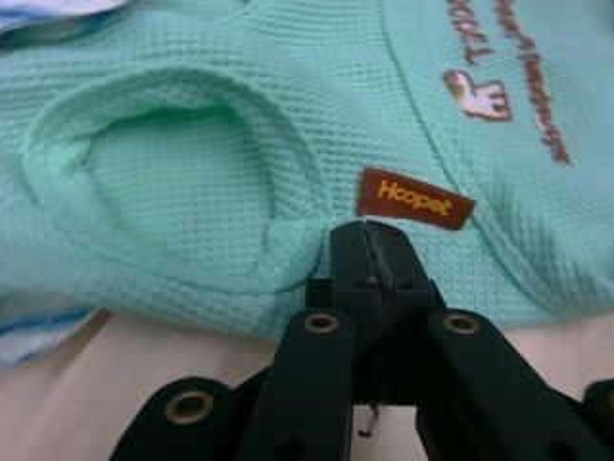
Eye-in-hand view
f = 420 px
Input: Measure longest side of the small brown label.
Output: 2.9 cm.
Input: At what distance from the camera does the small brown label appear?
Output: 10.2 cm.
